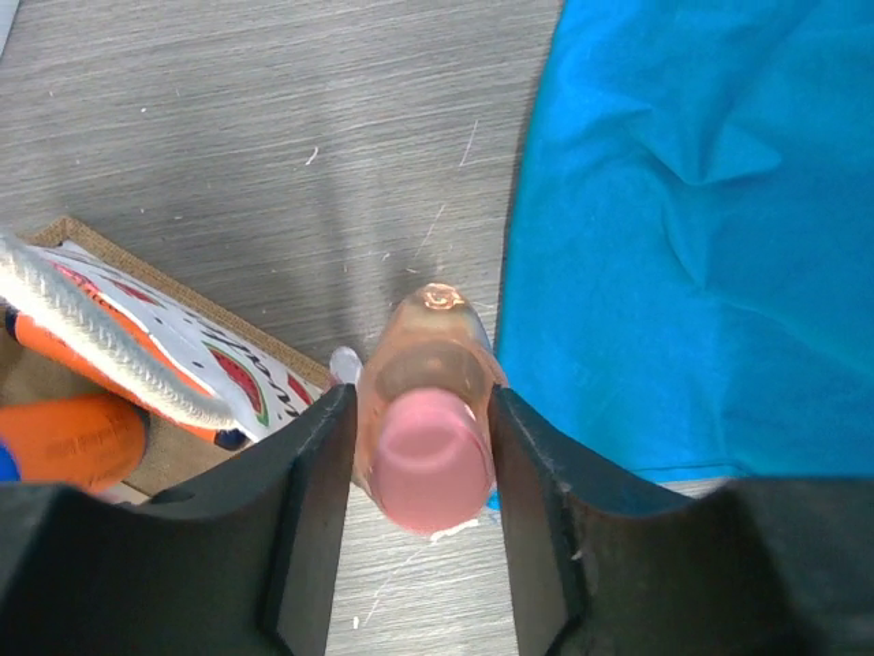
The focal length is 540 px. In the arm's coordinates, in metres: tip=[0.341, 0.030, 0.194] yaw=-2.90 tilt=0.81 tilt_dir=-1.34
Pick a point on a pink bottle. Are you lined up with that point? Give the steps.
Pink bottle: at (432, 372)
Where the gripper would land, going straight down: (421, 398)
Gap right in the picture ≈ 0.003 m
Gap up in the picture ≈ 0.003 m
Picture right, in the arm's axes = (cos(yaw), sin(yaw)) = (cos(-2.90), sin(-2.90)) = (-0.971, -0.239)
Picture up, in the arm's axes = (-sin(yaw), cos(yaw)) = (0.239, -0.971)
Move = gap right · picture right + gap up · picture up = 0.003 · (-0.971, -0.239) + 0.003 · (0.239, -0.971) = (-0.002, -0.004) m
Target = tip + move = (0.341, 0.030) + (-0.002, -0.004) = (0.339, 0.026) m
Length of the move = √((-0.002)² + (-0.004)²) = 0.004 m
Lined up (within 0.02 m)? 0.004 < 0.02, so yes
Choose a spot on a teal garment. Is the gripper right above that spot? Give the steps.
Teal garment: at (687, 327)
Where the gripper would land, going straight down: (421, 398)
Gap right in the picture ≈ 0.160 m
Gap up in the picture ≈ 0.010 m
Picture right, in the arm's axes = (cos(yaw), sin(yaw)) = (cos(-2.90), sin(-2.90)) = (-0.971, -0.239)
Picture up, in the arm's axes = (-sin(yaw), cos(yaw)) = (0.239, -0.971)
Move = gap right · picture right + gap up · picture up = 0.160 · (-0.971, -0.239) + 0.010 · (0.239, -0.971) = (-0.153, -0.048) m
Target = tip + move = (0.341, 0.030) + (-0.153, -0.048) = (0.188, -0.018) m
Length of the move = √((-0.153)² + (-0.048)²) = 0.160 m
Lined up (within 0.02 m)? 0.160 ≥ 0.02, so no
